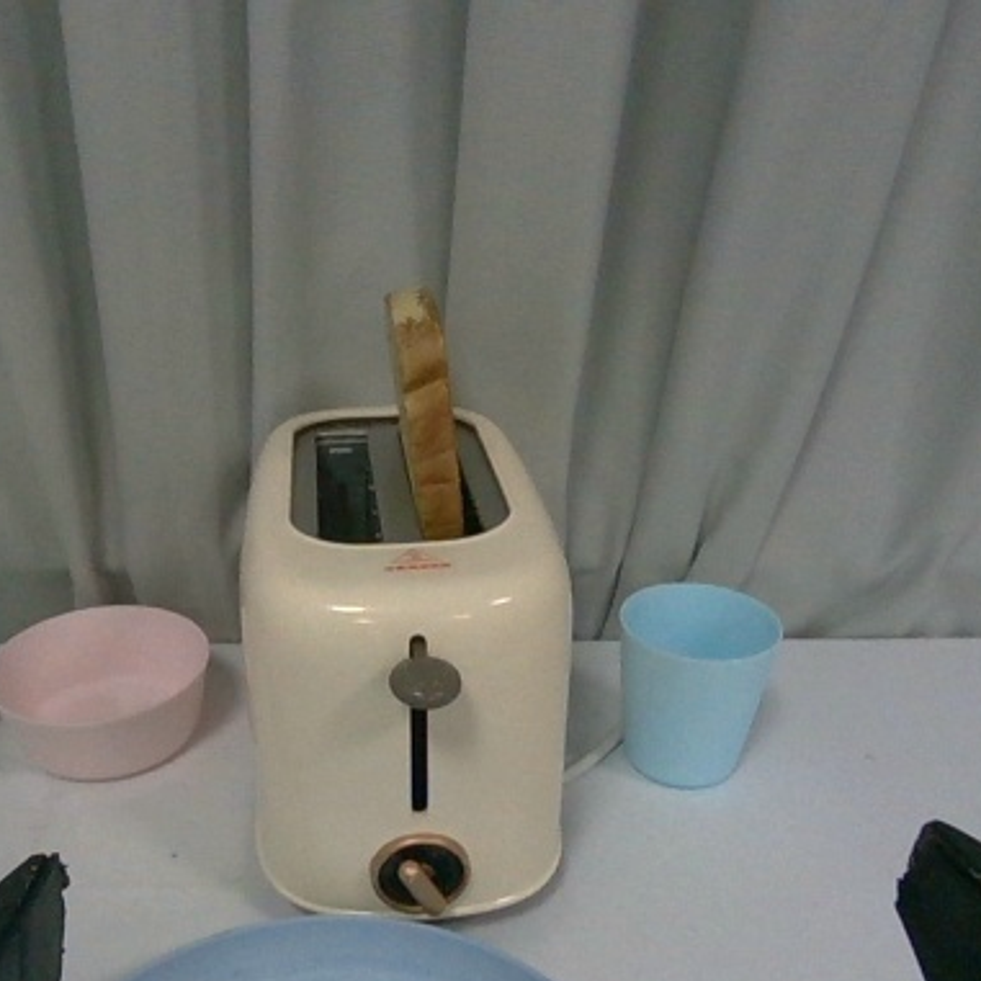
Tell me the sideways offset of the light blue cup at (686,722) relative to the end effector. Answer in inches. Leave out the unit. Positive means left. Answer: -5.7
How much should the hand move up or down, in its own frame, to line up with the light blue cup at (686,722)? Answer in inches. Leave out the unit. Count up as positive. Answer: -8.3
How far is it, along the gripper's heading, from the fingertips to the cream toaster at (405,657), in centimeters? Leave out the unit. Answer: 23.0
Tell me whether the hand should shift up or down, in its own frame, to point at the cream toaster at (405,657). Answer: down
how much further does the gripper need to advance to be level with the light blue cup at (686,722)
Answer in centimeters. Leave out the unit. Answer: 32.2
